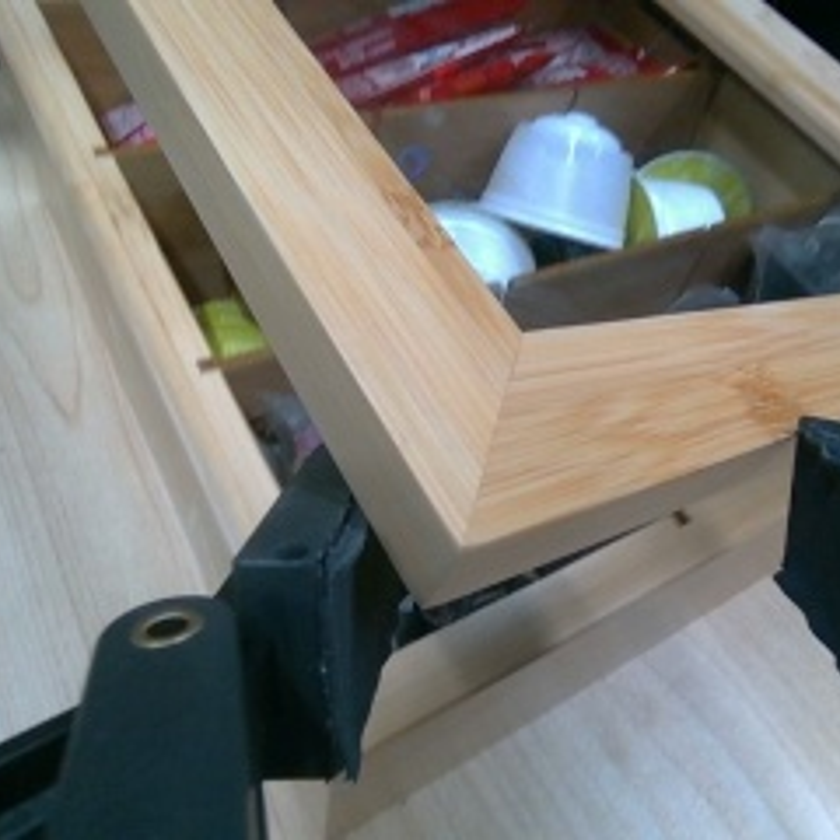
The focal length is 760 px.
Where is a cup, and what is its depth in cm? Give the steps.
Pixel: (565, 166)
Endpoints: (501, 154), (629, 191)
Size in pixels = sqrt((629 - 501)^2 + (191 - 154)^2) = 133 px
Actual size: about 4.0 cm
Depth = focal length * actual size / size in pixels = 760 * 4.0 / 133 = 22.9 cm
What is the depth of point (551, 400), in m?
0.089
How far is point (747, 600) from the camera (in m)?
0.232
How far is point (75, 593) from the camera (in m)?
0.187
